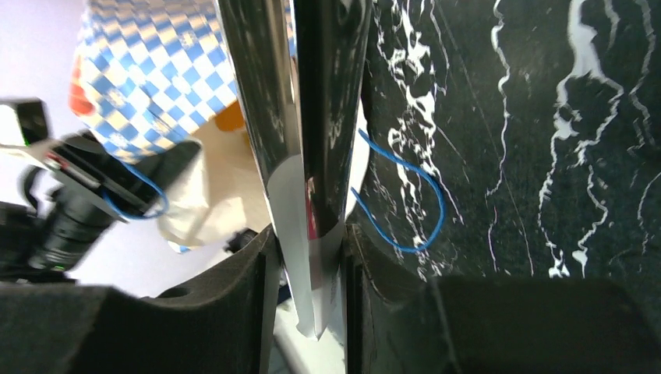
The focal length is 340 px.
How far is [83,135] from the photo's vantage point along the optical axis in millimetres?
329

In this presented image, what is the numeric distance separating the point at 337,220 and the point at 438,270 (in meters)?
0.226

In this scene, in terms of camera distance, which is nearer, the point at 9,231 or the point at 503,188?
the point at 503,188

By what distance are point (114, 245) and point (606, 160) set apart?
2.965ft

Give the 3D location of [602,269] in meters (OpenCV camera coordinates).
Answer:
(0.134, 0.039, 0.164)

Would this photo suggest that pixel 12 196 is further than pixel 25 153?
Yes

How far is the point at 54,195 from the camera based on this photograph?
1.146ft

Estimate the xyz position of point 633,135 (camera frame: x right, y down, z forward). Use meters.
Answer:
(0.117, -0.021, 0.129)

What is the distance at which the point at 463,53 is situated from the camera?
181 millimetres

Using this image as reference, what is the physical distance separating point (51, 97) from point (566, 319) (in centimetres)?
83.8

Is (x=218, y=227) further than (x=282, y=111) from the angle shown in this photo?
Yes

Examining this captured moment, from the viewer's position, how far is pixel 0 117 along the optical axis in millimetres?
306

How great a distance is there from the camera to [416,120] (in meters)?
0.240

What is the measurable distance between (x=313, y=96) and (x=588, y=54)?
0.406ft

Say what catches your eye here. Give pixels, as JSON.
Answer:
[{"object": "blue cord handle", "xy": [416, 199]}]

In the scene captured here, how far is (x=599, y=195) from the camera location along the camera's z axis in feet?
0.493

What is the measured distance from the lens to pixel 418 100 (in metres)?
0.228

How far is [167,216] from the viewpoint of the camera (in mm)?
399
